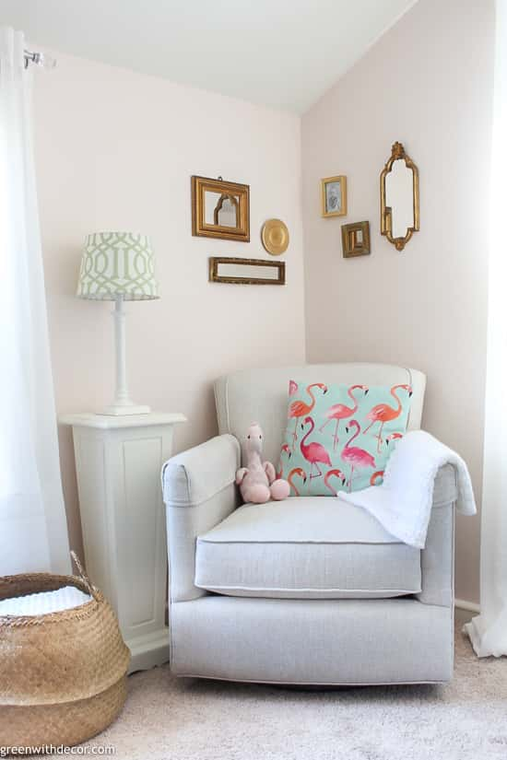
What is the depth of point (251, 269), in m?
3.162
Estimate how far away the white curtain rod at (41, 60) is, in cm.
233.0
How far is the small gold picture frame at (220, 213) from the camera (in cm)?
308.4
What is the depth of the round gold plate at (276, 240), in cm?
328.9
